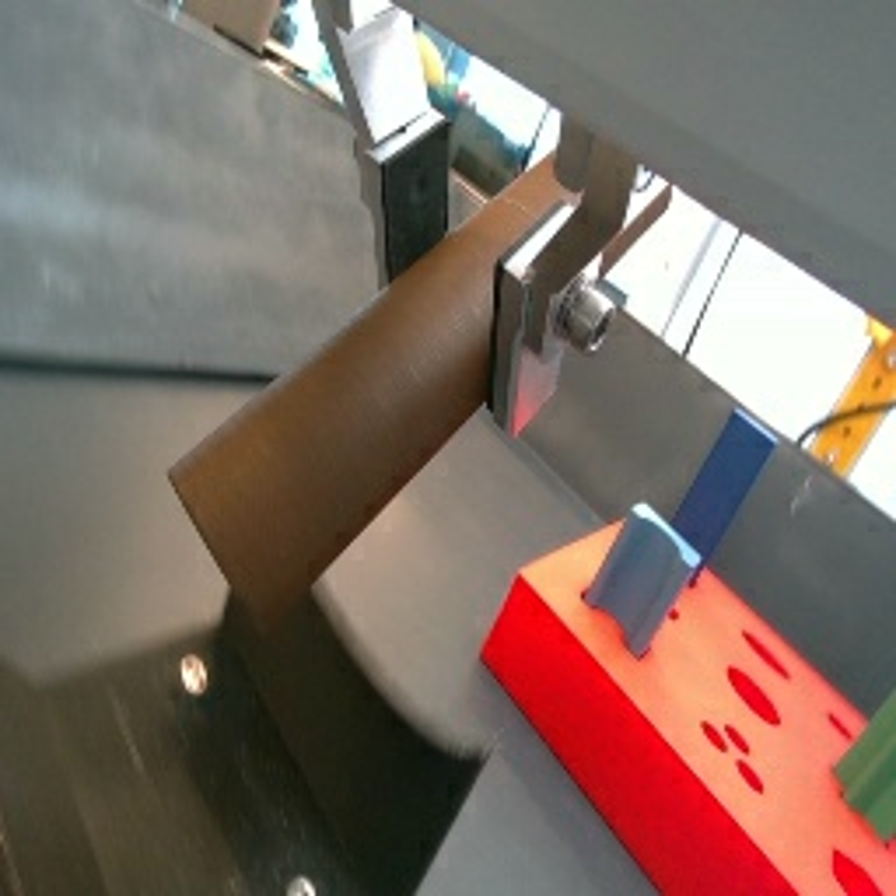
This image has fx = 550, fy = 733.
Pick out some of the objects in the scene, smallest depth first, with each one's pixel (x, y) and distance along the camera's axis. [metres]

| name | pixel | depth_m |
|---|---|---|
| red block with holes | [712, 754] | 0.268 |
| blue plastic piece | [649, 561] | 0.303 |
| blue plastic piece | [743, 446] | 0.383 |

